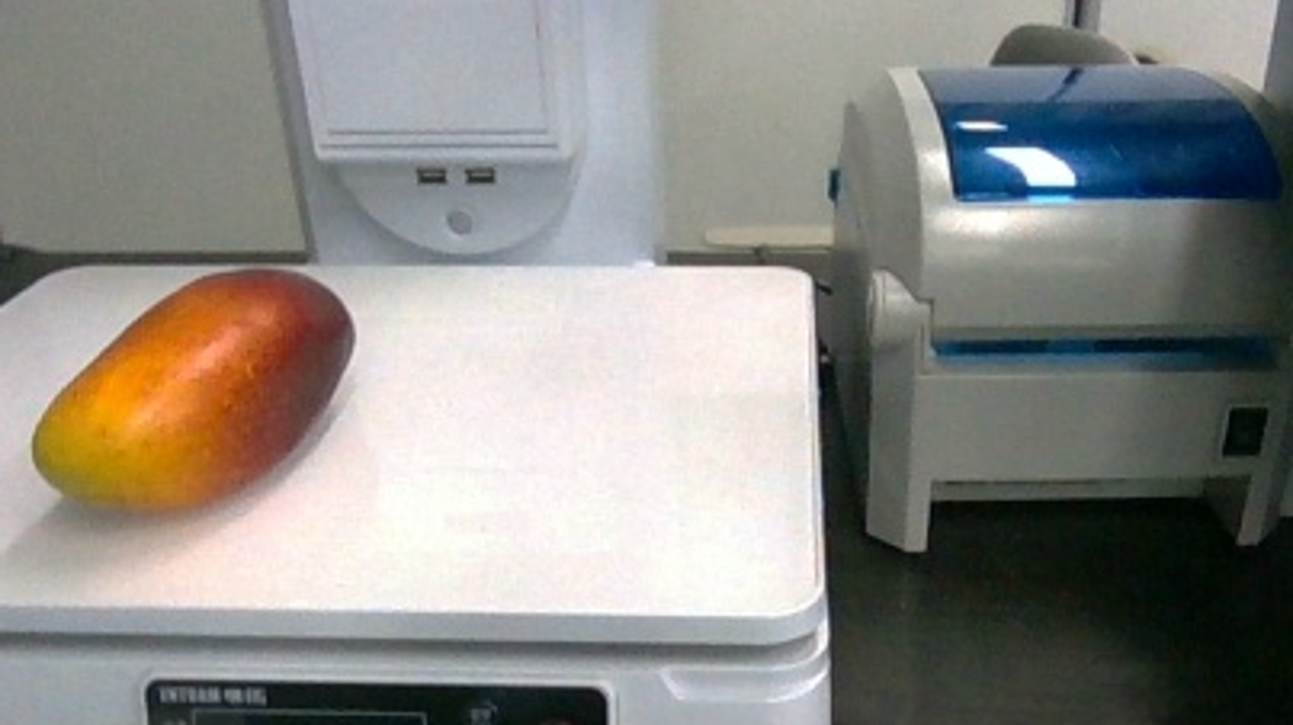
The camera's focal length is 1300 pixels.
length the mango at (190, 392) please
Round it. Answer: 4 in
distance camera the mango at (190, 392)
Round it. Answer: 15 in
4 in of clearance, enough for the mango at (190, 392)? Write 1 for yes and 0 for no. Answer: 1
